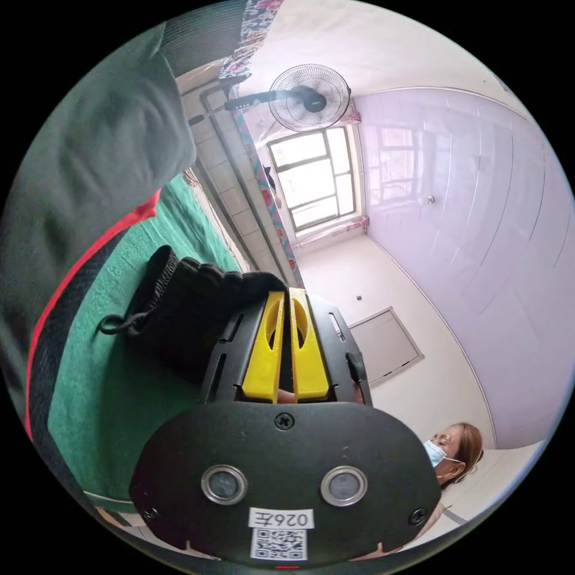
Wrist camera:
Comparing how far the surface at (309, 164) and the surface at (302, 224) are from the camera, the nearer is the surface at (309, 164).
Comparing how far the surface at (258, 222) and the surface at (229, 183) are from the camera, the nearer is the surface at (229, 183).
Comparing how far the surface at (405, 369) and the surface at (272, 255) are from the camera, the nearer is the surface at (272, 255).
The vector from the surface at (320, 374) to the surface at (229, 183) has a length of 1.6 m.
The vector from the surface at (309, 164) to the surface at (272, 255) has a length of 2.8 m.
